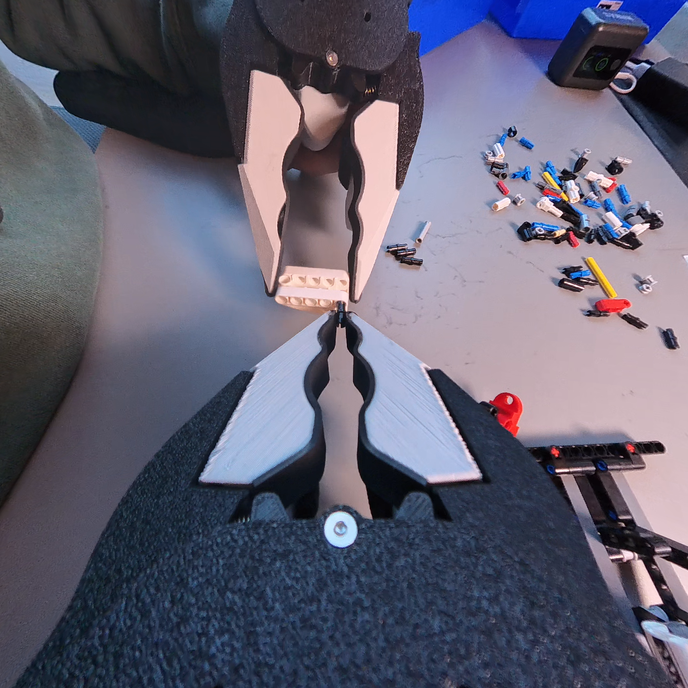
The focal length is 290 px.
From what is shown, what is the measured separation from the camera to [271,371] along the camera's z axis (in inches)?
3.76

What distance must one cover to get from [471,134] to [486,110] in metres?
0.057

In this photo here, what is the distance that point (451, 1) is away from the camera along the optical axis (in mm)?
331

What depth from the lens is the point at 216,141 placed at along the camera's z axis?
0.237 metres

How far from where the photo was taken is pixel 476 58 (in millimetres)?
380

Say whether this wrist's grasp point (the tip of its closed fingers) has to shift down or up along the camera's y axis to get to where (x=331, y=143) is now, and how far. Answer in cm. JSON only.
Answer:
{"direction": "up", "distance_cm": 11.5}

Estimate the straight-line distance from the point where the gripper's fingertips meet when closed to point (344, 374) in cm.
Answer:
4.3

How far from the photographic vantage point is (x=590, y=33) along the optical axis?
0.329 m

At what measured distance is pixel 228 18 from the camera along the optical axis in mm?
128

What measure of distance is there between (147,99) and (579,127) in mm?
451

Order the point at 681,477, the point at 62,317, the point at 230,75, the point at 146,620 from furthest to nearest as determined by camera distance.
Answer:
the point at 681,477 → the point at 62,317 → the point at 230,75 → the point at 146,620

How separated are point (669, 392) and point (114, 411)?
0.355m

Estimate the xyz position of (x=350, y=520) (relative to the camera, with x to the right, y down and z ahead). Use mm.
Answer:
(1, 33, 54)

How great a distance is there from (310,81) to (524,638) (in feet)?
0.693

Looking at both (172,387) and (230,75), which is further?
(172,387)

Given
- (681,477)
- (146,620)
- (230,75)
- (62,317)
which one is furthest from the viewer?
(681,477)

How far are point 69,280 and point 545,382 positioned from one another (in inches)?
11.62

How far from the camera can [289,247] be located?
0.707 ft

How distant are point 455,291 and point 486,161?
0.557 ft

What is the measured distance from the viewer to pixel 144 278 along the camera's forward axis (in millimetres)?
190

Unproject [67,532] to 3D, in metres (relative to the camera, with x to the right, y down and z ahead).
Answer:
(-0.126, 0.086, 0.132)

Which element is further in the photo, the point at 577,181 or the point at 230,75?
the point at 577,181

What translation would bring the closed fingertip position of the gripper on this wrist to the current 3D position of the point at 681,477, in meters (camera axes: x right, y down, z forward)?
(0.207, 0.097, 0.025)

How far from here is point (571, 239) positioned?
251mm

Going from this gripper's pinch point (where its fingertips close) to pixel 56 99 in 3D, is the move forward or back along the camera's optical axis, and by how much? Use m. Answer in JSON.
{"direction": "forward", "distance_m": 0.104}

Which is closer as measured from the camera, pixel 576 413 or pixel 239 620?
pixel 239 620

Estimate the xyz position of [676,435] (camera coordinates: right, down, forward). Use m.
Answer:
(0.217, 0.060, 0.189)
